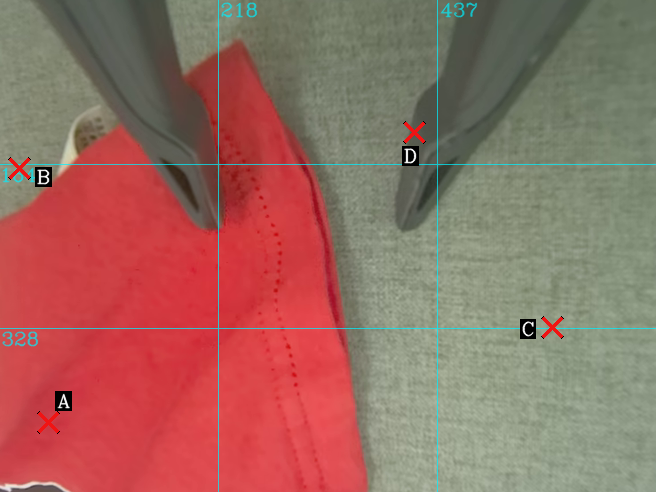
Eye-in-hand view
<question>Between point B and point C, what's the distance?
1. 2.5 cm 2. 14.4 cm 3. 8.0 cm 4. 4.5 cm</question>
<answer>2.</answer>
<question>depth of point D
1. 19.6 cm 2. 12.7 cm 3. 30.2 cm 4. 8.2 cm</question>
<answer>4.</answer>
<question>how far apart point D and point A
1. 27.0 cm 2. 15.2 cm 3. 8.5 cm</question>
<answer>2.</answer>
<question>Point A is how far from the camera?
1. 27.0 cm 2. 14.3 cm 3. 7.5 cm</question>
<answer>2.</answer>
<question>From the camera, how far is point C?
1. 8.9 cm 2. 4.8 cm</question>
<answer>1.</answer>
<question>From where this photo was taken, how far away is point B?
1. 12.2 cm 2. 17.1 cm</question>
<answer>1.</answer>
